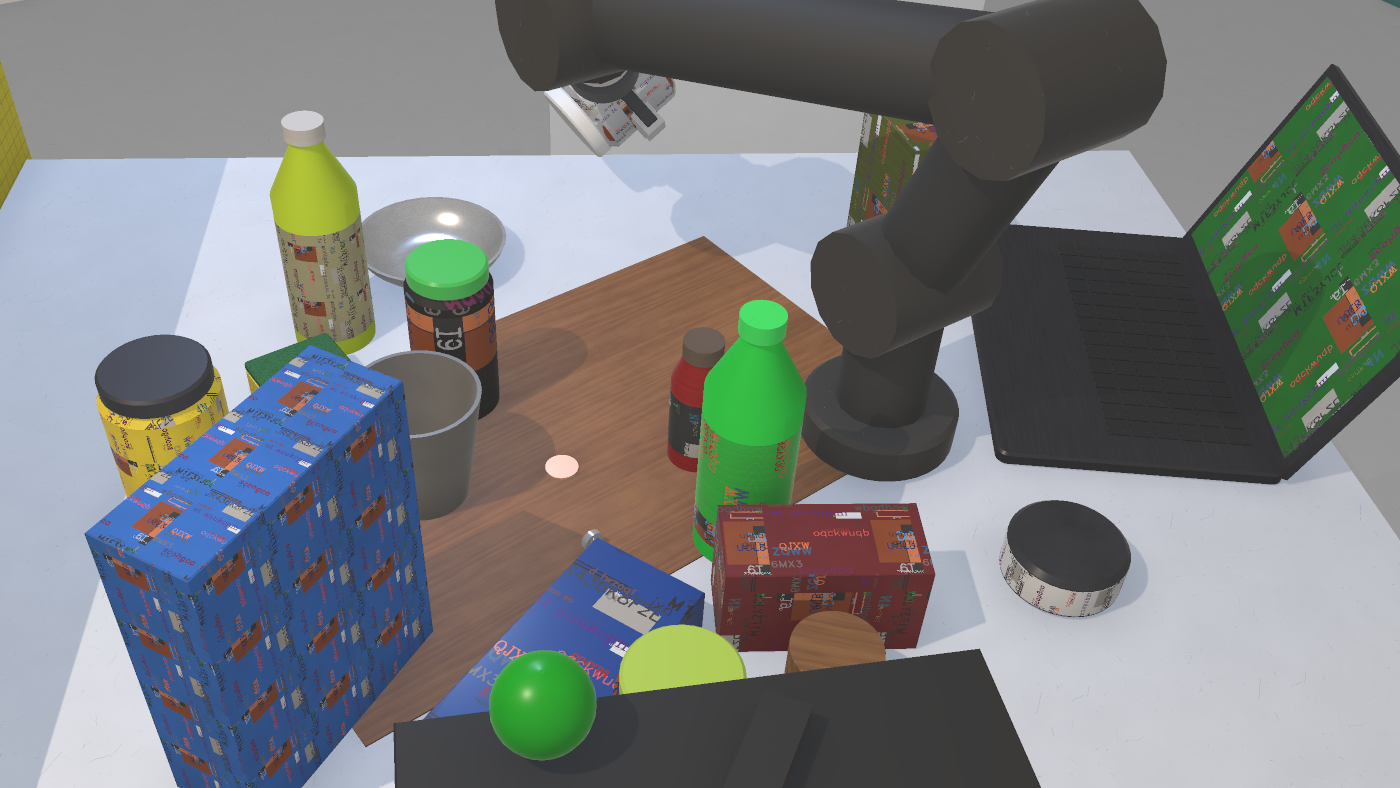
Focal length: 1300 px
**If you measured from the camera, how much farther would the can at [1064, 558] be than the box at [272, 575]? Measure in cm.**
22.9

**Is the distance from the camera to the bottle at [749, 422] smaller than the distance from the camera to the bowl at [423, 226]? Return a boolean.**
true

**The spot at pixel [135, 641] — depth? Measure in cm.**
66.1

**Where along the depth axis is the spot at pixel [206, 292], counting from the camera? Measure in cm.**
111.0

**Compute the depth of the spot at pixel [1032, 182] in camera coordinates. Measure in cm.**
78.6

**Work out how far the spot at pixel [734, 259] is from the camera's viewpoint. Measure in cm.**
119.0

